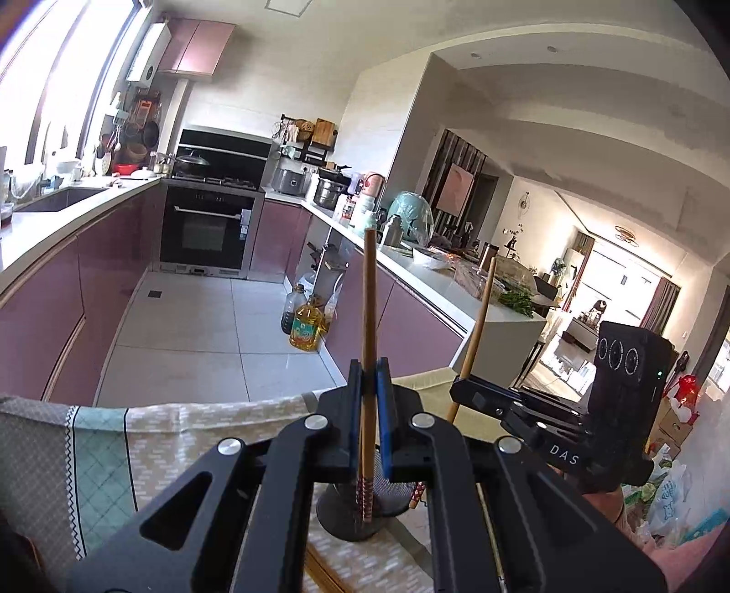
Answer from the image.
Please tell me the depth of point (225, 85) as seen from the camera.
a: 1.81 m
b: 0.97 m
a: 1.81 m
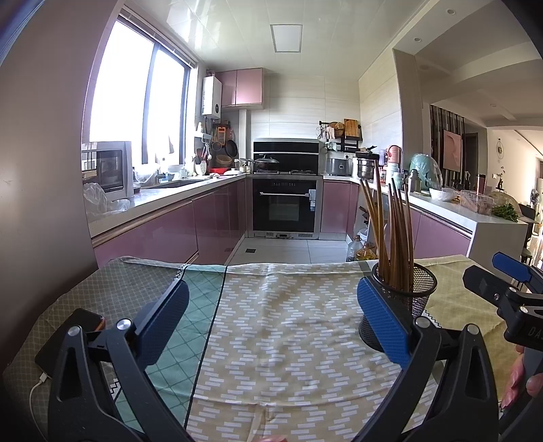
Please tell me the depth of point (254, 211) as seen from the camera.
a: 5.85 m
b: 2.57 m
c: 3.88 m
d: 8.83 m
b: 2.57 m
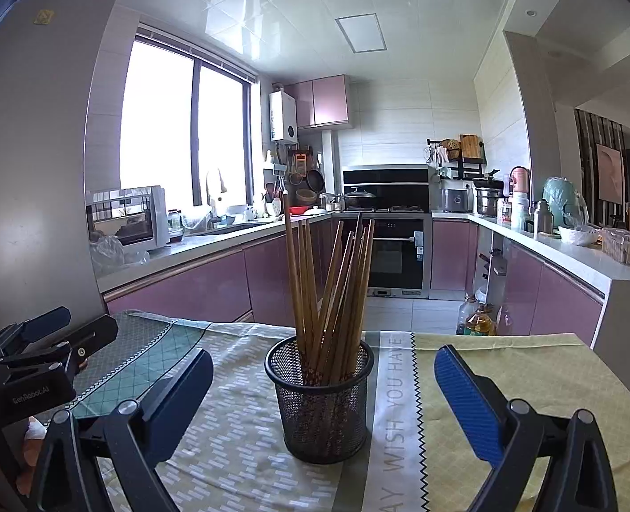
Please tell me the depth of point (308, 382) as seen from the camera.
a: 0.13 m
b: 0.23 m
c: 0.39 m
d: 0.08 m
b: 0.23 m
